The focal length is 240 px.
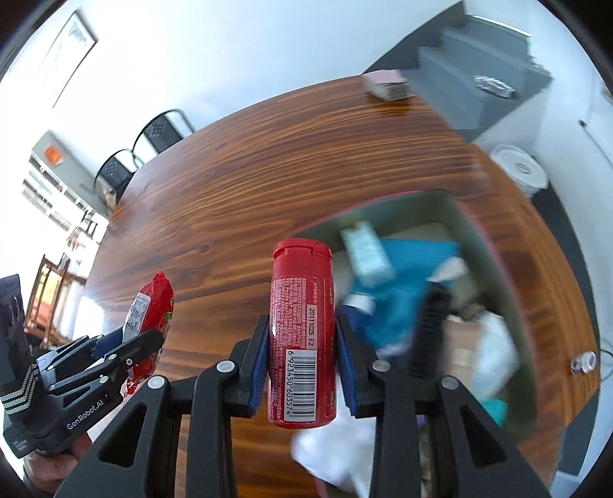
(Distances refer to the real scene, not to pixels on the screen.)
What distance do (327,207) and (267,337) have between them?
22.4cm

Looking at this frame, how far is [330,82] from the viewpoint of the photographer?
0.507 meters

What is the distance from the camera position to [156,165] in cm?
63.3

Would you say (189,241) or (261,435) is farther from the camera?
(189,241)

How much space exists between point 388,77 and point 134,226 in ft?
2.224

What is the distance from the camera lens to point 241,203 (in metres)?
0.351

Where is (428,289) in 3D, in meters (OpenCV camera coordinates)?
(0.098, 0.022, 0.164)

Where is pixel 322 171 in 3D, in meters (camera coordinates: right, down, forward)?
(0.029, -0.130, 0.326)

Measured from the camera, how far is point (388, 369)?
0.073 m

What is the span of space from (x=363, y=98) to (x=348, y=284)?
42.9 cm

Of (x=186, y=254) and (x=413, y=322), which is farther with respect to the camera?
(x=186, y=254)

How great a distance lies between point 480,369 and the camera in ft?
0.369

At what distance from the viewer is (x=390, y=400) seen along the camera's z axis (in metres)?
0.058

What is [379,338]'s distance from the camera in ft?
0.532

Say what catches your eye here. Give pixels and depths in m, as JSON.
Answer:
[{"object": "box", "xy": [494, 264], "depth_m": 0.140}]

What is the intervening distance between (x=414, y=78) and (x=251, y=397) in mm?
1812

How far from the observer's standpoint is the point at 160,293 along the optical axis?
6.71 inches

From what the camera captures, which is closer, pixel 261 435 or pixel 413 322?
pixel 413 322
